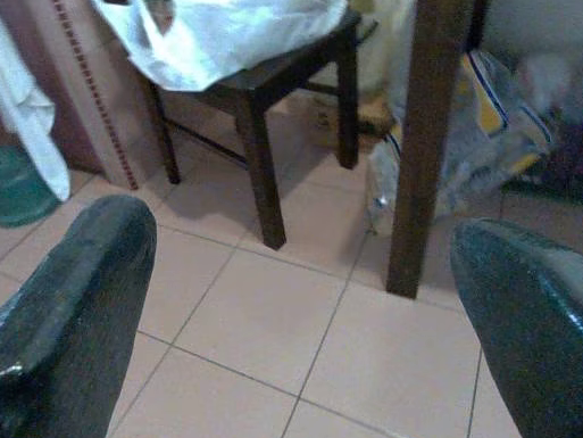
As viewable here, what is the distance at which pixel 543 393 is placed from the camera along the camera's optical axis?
7.4 centimetres

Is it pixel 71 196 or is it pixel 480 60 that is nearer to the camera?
pixel 480 60

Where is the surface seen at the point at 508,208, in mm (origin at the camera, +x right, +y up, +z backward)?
(498, 24, -1073)

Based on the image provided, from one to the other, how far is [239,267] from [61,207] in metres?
0.526

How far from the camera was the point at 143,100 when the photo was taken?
112.7 cm

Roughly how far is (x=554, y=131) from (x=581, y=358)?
1090mm

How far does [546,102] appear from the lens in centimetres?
96.8

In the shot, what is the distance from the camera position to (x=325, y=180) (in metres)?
1.164

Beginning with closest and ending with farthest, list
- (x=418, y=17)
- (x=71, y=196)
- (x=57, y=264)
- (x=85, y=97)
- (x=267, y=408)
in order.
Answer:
1. (x=57, y=264)
2. (x=418, y=17)
3. (x=267, y=408)
4. (x=85, y=97)
5. (x=71, y=196)

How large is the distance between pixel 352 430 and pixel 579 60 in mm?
928

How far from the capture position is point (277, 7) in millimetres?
773

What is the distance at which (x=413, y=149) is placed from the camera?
2.227 feet

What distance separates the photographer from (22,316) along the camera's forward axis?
60 millimetres

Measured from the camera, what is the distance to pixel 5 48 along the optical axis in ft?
3.149

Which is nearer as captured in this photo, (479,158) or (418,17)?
(418,17)

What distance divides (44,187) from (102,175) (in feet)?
0.484

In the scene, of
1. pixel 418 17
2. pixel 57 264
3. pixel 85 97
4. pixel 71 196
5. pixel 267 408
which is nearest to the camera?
pixel 57 264

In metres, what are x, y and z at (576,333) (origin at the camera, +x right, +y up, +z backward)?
(0.039, -0.016, -0.065)

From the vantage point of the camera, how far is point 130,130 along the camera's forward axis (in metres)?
1.118

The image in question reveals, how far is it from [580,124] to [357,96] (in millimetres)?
478

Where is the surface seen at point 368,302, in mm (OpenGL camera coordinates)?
(151, -162, -919)

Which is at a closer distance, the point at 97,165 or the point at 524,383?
the point at 524,383

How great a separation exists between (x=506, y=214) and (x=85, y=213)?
1.110m
